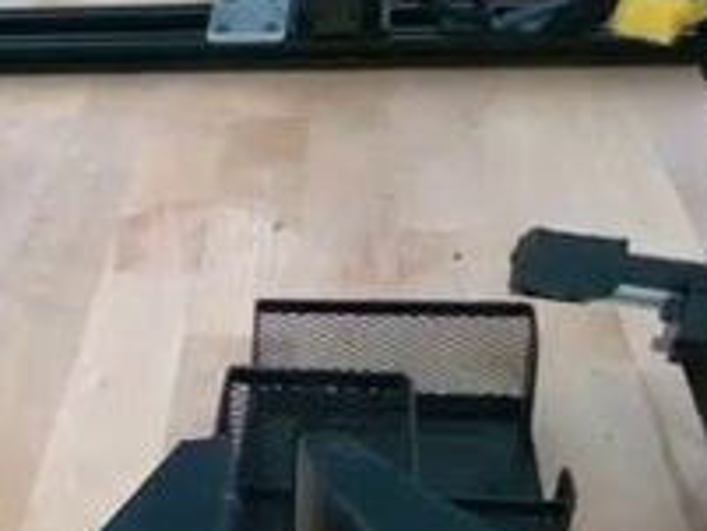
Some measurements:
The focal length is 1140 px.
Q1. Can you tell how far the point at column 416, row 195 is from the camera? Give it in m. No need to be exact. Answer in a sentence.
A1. The range from the camera to the point at column 416, row 195 is 0.61 m.

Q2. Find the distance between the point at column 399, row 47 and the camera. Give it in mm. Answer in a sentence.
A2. The depth of the point at column 399, row 47 is 731 mm.

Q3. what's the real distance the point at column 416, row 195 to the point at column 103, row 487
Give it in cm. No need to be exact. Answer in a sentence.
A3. The real-world distance between the point at column 416, row 195 and the point at column 103, row 487 is approximately 25 cm.

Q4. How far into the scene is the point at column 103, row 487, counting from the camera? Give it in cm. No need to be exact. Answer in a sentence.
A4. The camera sees the point at column 103, row 487 at a depth of 42 cm.

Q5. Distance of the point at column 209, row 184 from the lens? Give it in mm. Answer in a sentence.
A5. The distance from the camera to the point at column 209, row 184 is 616 mm.

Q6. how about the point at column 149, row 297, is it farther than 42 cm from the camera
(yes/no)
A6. Yes.

